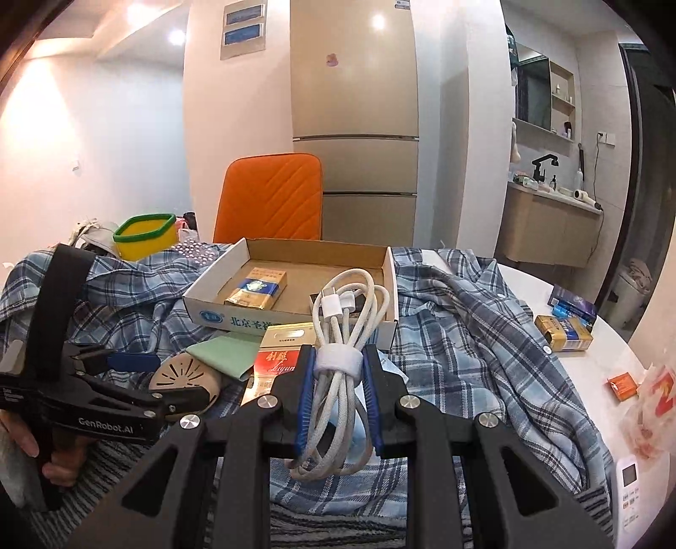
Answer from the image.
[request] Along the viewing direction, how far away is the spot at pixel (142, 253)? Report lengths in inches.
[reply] The spot at pixel (142, 253) sits about 15.1 inches away.
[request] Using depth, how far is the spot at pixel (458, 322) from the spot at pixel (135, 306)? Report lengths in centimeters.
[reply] Around 41.7 centimeters.
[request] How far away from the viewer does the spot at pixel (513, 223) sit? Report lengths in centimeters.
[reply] Approximately 111.9 centimeters.
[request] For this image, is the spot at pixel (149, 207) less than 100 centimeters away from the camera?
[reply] no
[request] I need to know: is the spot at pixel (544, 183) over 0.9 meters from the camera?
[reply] yes
